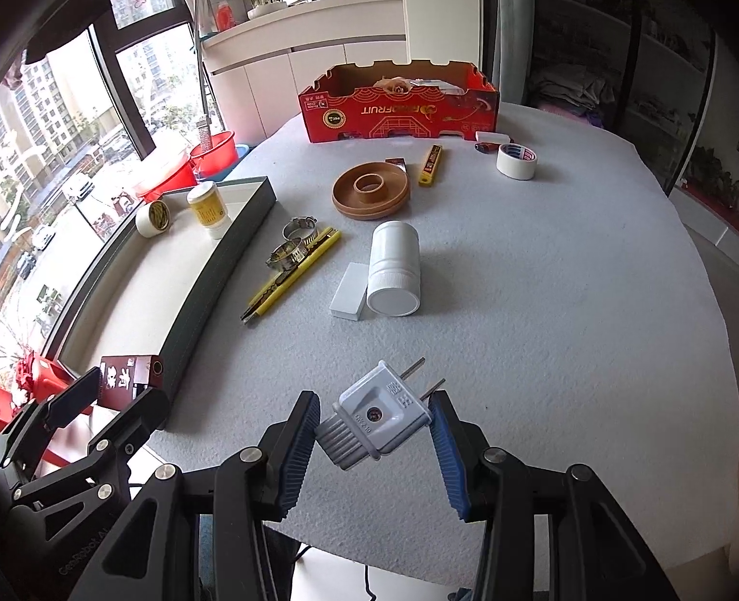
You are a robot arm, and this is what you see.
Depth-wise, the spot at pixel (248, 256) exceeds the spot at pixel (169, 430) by 9.9 centimeters.
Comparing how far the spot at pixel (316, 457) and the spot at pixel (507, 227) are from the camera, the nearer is the spot at pixel (316, 457).
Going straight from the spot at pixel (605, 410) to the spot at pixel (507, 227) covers 19.6 centimeters.
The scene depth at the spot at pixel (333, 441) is 10.1 centimeters.
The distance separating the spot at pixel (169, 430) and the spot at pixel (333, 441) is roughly 18.5 centimeters.
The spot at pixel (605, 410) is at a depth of 16.2 centimeters.
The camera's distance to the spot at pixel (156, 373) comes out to 12.3 centimeters.
